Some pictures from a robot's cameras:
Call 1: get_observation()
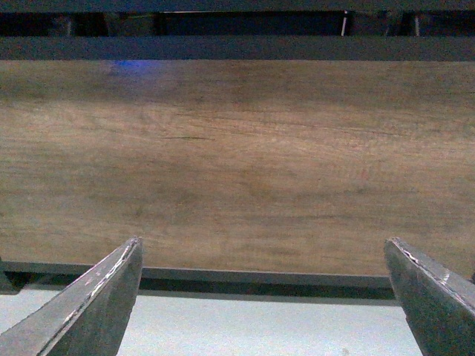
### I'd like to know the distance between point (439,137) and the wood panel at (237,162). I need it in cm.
29.7

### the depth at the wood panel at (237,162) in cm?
46.4

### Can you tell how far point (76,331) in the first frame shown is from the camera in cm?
6.5

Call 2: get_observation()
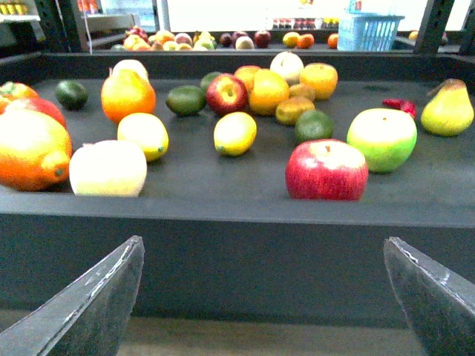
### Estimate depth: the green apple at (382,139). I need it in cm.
35.9

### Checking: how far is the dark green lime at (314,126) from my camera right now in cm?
45.3

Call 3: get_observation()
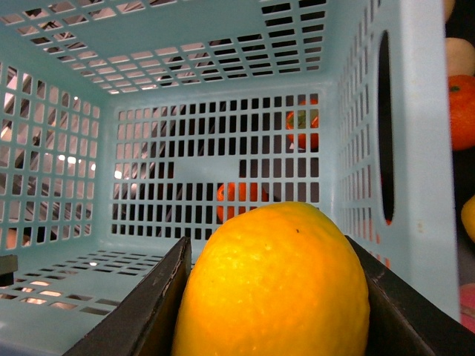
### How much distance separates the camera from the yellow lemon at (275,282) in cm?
6.4

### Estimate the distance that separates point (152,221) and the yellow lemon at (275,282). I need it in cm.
33.7

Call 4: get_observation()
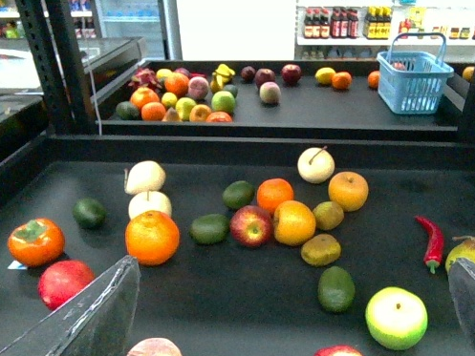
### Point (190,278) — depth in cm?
66.2

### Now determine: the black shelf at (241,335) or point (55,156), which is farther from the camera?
point (55,156)

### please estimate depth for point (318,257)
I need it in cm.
65.7

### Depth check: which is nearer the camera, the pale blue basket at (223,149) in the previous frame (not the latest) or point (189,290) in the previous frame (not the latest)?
point (189,290) in the previous frame (not the latest)

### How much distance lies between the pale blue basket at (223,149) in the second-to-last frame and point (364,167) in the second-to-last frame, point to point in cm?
19.6

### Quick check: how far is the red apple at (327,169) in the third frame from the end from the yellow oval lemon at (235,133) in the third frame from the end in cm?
18.5

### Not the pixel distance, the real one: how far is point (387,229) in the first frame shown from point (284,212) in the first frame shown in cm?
18.3

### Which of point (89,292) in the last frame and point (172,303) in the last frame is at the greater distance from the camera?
point (172,303) in the last frame

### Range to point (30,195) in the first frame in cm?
52.0

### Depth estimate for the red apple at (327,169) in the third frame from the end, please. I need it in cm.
27.5

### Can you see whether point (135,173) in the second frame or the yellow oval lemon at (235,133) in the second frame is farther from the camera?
yellow oval lemon at (235,133) in the second frame

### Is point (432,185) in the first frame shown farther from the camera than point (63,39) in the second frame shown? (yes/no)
No.

